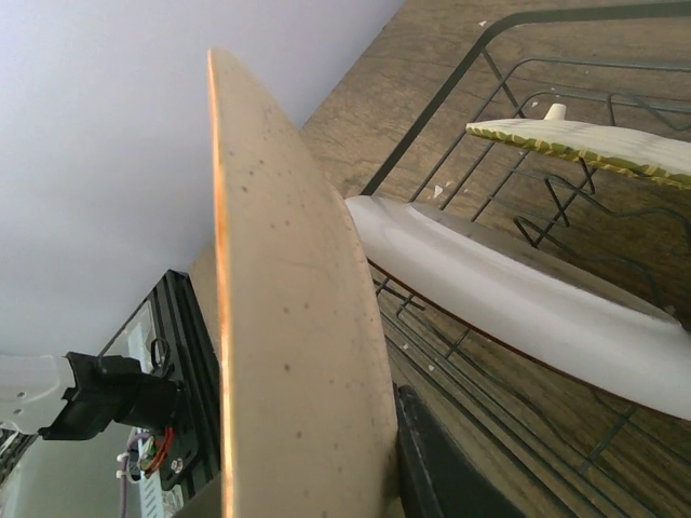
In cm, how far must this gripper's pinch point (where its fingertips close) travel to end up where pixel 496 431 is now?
23.4

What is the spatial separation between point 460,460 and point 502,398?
0.863ft

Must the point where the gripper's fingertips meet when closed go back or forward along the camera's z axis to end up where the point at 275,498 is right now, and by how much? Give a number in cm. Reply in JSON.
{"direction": "back", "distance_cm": 4.5}

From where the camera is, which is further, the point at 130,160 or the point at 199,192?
the point at 199,192

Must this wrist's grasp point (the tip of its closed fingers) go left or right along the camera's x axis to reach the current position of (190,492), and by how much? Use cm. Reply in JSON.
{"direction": "left", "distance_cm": 16.7}

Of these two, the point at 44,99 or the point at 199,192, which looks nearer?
the point at 44,99

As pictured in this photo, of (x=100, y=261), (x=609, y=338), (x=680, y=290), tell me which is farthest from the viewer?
(x=100, y=261)

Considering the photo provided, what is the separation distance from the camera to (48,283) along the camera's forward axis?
70.5 cm

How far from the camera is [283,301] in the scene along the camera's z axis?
0.064 metres

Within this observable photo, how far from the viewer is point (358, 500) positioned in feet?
0.207

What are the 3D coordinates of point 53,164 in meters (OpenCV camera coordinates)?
(-0.438, -0.143, 0.629)

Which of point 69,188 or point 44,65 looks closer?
point 44,65

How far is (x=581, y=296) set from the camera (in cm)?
14.5

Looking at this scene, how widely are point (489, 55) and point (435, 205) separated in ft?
0.654

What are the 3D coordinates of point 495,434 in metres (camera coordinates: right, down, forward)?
(0.104, 0.121, 0.287)

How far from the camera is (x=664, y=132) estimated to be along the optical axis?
311 mm

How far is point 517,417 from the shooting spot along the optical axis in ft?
0.930

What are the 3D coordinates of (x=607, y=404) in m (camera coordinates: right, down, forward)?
(0.160, 0.088, 0.253)

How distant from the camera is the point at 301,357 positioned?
0.207ft

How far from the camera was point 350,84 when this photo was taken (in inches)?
26.13

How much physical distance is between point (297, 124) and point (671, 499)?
71.0cm

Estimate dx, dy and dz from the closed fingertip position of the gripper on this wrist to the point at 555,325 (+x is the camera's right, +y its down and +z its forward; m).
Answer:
(0.061, -0.015, 0.029)

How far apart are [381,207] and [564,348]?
95 mm

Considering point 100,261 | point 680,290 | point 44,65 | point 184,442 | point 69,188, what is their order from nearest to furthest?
1. point 680,290
2. point 184,442
3. point 44,65
4. point 69,188
5. point 100,261

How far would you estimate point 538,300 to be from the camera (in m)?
0.132

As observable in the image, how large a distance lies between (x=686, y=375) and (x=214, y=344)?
523 mm

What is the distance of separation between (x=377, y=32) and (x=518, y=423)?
0.702 meters
